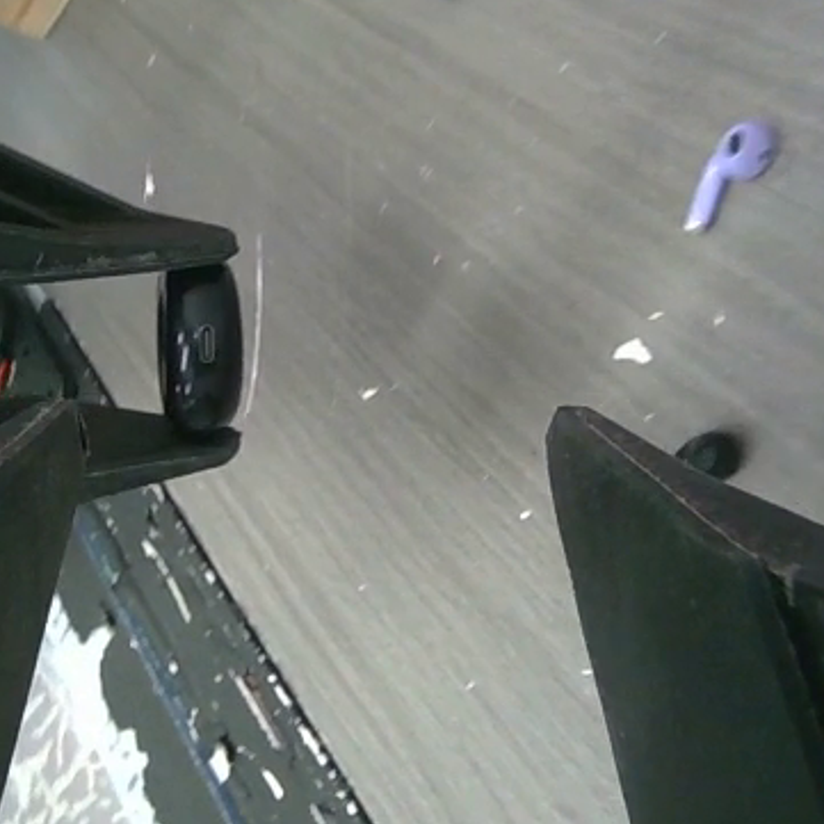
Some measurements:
how far ahead of the gripper tips is the case seen at x=202, y=350 along its axis
[cm] Reply in plain English.

To be level with the case seen at x=202, y=350, the gripper must still advance 5.1 centimeters.

Must the jaws be moved left so they line up with the case seen at x=202, y=350? (Y/N)

Y

